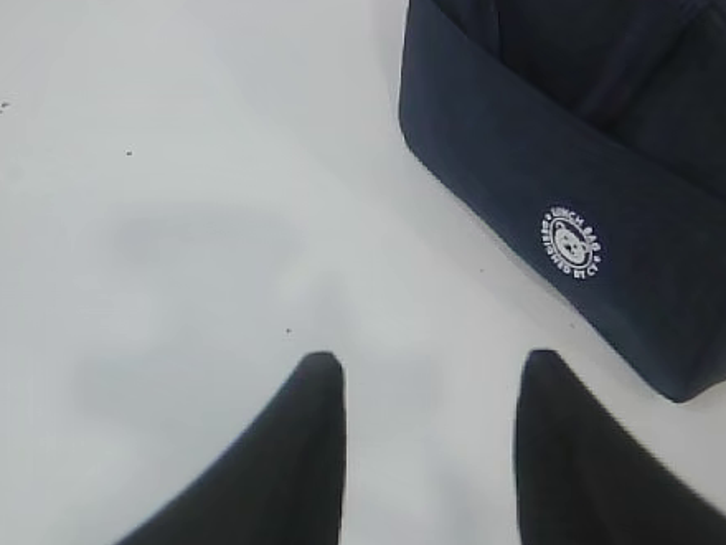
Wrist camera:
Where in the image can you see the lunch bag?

(662, 123)

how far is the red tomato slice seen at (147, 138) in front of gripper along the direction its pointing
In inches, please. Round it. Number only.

Not in the image

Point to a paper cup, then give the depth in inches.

Not in the image

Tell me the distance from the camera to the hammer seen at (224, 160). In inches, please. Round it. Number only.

Not in frame

